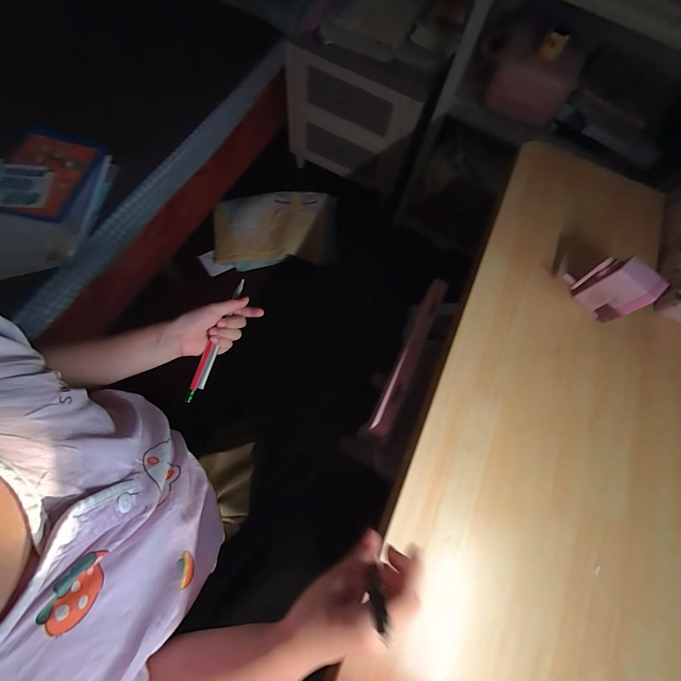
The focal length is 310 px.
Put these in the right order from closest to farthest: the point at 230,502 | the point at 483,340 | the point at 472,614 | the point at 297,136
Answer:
the point at 472,614 → the point at 483,340 → the point at 230,502 → the point at 297,136

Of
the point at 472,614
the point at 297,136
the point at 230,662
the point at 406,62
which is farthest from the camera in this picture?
the point at 297,136

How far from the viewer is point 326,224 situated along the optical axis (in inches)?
56.31

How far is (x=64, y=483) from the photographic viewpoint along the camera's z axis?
183 millimetres

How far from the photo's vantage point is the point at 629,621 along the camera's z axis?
343 millimetres

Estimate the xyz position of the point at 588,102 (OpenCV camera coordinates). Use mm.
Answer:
(695, -667, 877)

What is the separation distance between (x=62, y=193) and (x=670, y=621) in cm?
128.1

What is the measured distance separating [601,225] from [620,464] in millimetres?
388

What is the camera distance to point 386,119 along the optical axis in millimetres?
1148

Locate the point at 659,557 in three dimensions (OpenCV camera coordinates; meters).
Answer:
(0.374, 0.254, 0.368)

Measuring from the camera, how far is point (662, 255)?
0.529m

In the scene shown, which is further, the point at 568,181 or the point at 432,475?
the point at 568,181

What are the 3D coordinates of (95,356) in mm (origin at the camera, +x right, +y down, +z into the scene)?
(-261, 17, 333)

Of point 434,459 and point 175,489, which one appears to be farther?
point 434,459

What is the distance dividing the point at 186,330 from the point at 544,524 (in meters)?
0.480

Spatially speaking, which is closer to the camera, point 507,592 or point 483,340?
point 507,592

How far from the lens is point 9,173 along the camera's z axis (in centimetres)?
75.1

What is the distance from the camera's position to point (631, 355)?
462 millimetres

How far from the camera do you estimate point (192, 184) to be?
40.56 inches

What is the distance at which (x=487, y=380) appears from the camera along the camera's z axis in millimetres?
420

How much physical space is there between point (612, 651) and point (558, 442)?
212 mm

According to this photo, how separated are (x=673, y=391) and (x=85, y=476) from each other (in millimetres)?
693

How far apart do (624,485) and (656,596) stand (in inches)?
4.48
